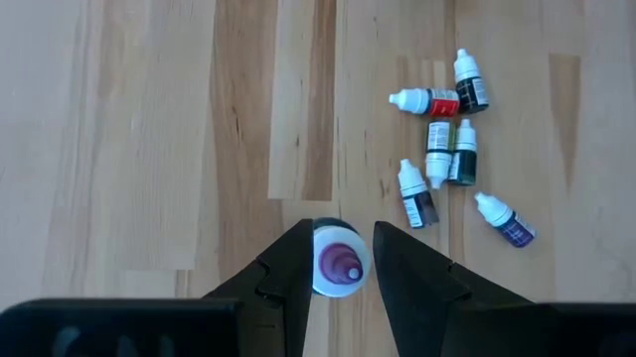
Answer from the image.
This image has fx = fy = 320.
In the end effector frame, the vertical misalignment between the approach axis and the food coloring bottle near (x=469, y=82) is 0.044 metres up.
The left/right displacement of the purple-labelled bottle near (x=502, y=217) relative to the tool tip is 0.117 metres right.
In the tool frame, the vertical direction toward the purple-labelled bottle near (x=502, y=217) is down.
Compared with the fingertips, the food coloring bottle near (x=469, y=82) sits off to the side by 0.097 metres right.
